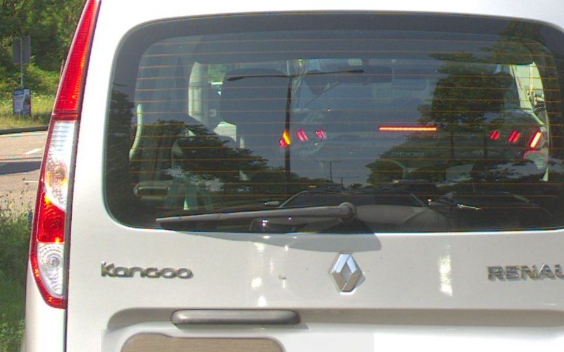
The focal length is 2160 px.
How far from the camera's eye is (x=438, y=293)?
5.32 meters

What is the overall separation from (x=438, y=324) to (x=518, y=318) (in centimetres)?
21

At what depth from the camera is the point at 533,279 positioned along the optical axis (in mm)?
5344

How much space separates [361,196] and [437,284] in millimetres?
291

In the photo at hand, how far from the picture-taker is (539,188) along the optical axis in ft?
19.8

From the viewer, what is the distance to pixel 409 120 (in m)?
5.34

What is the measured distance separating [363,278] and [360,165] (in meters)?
0.28

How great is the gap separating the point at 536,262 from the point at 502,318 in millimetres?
160

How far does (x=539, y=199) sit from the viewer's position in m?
5.43

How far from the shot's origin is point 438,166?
531 centimetres

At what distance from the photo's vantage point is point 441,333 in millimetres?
5331

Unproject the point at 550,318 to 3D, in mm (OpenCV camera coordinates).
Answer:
(665, 351, 5344)

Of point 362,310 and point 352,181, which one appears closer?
point 362,310

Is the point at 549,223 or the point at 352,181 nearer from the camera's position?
the point at 549,223

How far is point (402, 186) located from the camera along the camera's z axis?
5776 millimetres

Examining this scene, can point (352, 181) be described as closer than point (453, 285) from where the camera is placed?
No

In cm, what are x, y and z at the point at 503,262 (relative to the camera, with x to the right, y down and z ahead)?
(55, 21, 532)

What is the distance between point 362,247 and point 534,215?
17.8 inches

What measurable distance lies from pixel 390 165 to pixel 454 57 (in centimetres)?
34

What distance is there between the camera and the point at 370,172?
5801 millimetres

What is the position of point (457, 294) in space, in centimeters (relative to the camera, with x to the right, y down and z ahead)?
(43, 29, 533)
